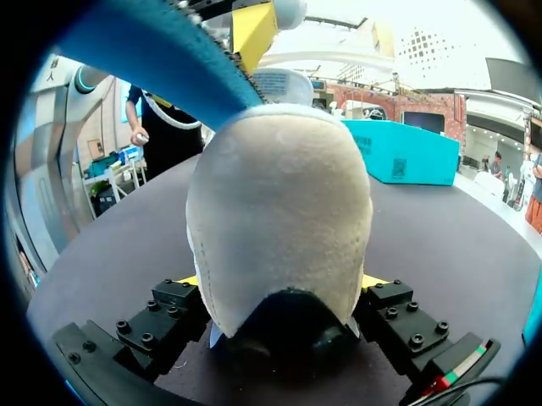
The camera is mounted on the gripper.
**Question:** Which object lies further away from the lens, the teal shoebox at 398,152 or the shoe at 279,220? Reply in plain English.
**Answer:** Probably the teal shoebox.

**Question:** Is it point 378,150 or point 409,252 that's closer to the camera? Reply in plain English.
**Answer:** The closer one is point 409,252.

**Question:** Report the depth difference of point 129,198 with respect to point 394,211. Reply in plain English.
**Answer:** Roughly 85 millimetres.

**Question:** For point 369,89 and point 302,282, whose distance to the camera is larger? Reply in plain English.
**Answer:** point 369,89

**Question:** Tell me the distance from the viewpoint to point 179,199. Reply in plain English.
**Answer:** Point 179,199 sits about 303 millimetres away.

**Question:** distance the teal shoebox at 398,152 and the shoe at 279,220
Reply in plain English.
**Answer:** The distance is about 390 millimetres.

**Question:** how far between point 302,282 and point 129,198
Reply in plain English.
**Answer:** Straight line: 476 millimetres.

